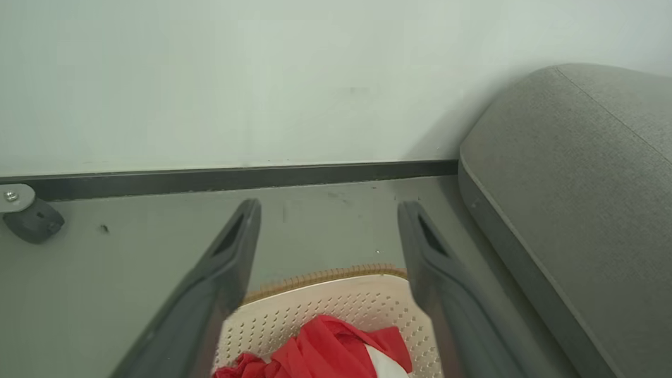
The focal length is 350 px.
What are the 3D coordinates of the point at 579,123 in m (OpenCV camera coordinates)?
(0.340, -0.092, 0.476)

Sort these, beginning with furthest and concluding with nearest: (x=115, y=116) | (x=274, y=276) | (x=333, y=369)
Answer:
(x=274, y=276), (x=115, y=116), (x=333, y=369)

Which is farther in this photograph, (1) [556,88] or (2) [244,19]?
(1) [556,88]

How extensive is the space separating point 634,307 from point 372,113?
444 mm

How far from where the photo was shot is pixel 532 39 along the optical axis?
555 mm

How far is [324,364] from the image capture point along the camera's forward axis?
353 mm

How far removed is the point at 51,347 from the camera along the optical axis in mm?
369

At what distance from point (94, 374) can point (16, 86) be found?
0.334 m

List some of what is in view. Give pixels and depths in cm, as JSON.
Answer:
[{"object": "wall", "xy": [300, 34], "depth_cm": 42.8}]

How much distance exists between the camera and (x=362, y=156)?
2.119 ft

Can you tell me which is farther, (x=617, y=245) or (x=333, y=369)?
(x=617, y=245)

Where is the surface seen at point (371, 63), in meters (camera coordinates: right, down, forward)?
(0.052, -0.180, 0.495)

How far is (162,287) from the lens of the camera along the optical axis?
0.452 meters

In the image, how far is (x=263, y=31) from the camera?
1.345 ft

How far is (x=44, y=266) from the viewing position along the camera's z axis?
0.422 metres

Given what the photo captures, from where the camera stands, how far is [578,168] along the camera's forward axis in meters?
0.470

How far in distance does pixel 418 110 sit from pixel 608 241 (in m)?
0.336

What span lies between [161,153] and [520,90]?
57.1cm
